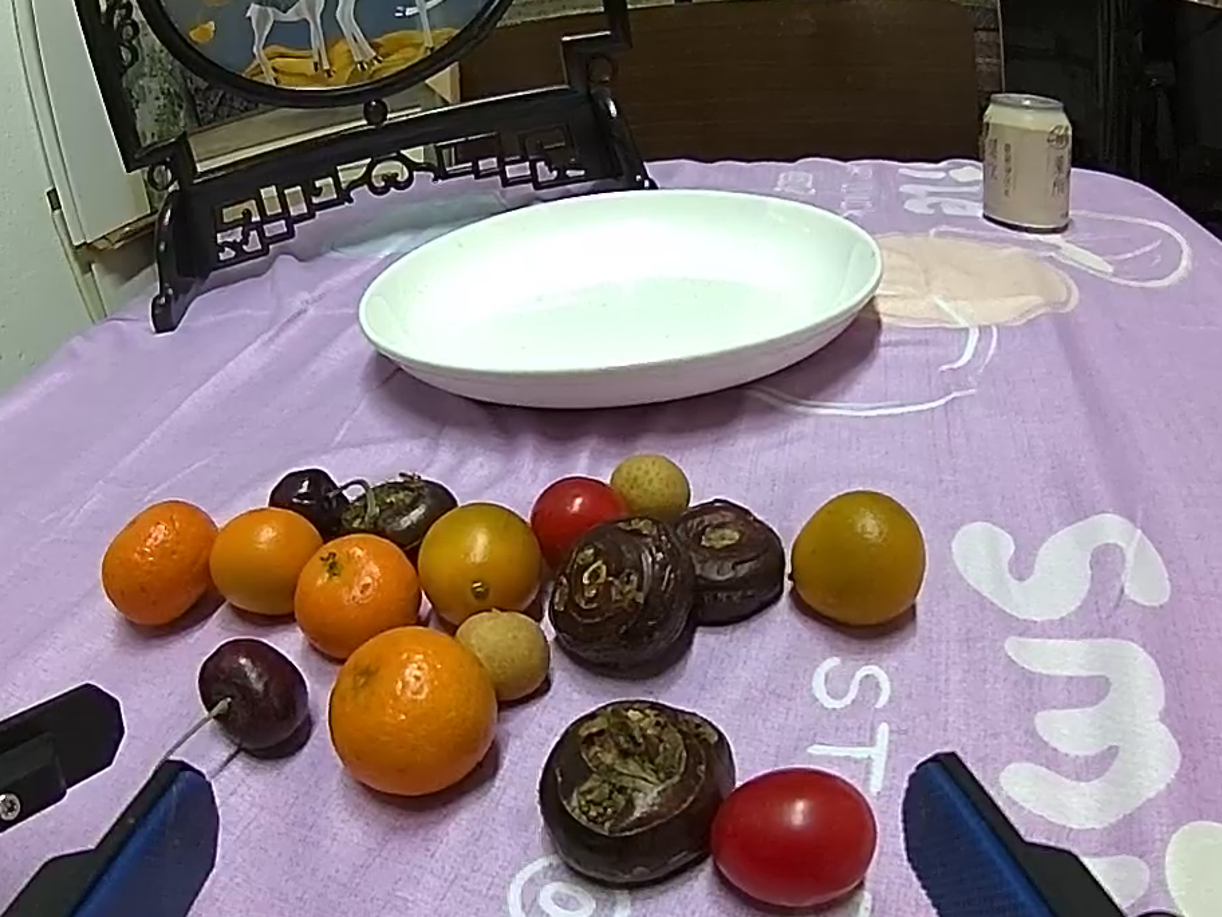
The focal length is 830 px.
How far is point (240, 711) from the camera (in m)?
0.20
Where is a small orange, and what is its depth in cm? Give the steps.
Pixel: (409, 697)
Opposite edges: (343, 763), (477, 662)
Apparent span = sqrt((477 - 343)**2 + (763 - 662)**2) = 168 px
True span ~ 3.9 cm
Depth = focal length * true span / apparent span = 830 * 3.9 / 168 = 19.3 cm
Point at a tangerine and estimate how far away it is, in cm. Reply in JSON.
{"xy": [156, 570], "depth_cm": 24.7}
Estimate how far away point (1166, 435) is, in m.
0.26
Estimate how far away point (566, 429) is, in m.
0.33
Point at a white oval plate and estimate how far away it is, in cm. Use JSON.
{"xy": [677, 292], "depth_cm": 42.1}
